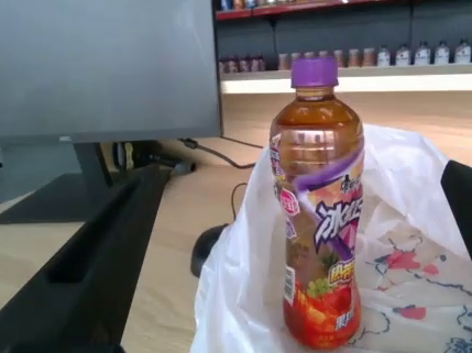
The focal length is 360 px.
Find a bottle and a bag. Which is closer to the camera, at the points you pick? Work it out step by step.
Bottle: at (316, 141), depth ~ 21.3 cm
Bag: at (428, 330), depth ~ 29.3 cm
Compare the depths: 21.3 < 29.3
Closer to the camera: bottle
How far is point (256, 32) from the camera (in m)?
1.812
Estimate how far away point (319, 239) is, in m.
0.238
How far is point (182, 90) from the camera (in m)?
0.512
